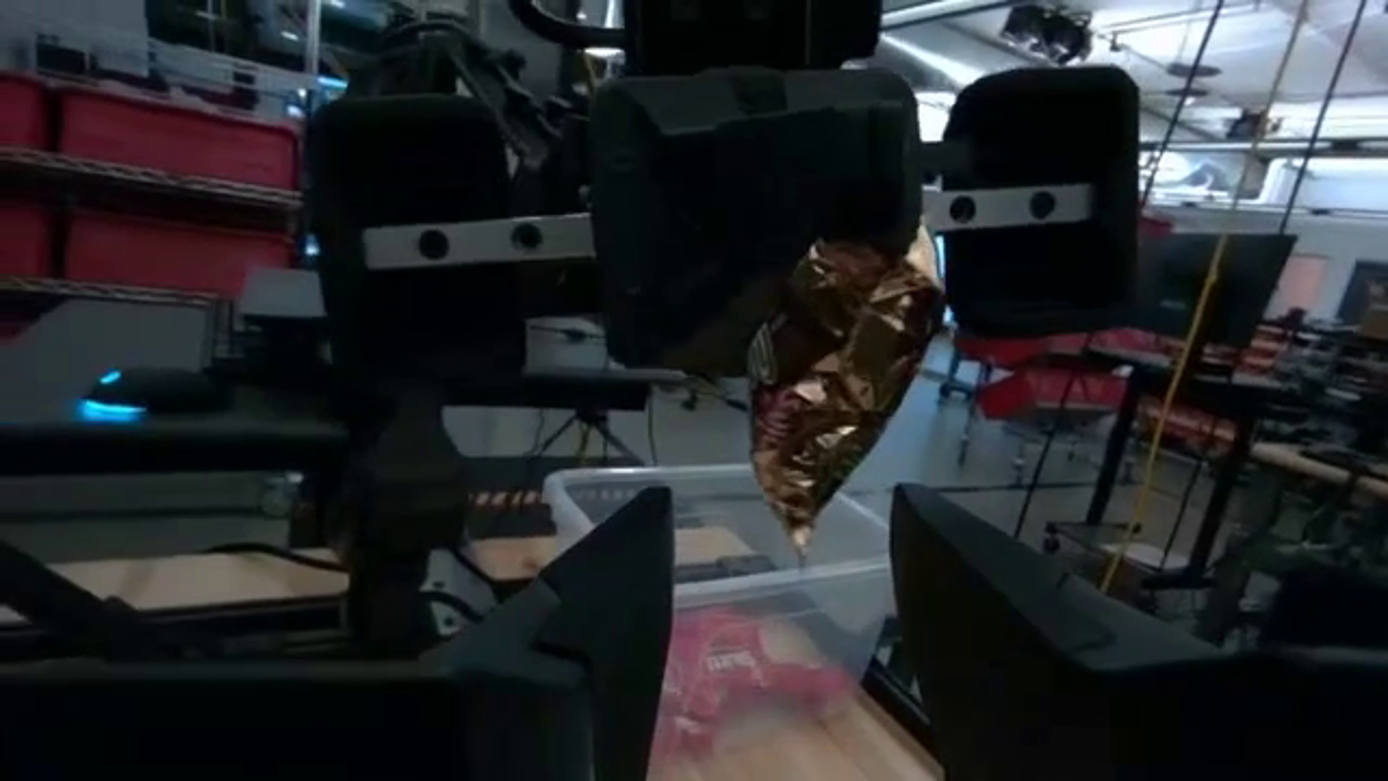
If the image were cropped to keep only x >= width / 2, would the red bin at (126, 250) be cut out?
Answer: yes
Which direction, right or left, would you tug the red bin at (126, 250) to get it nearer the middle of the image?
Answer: right
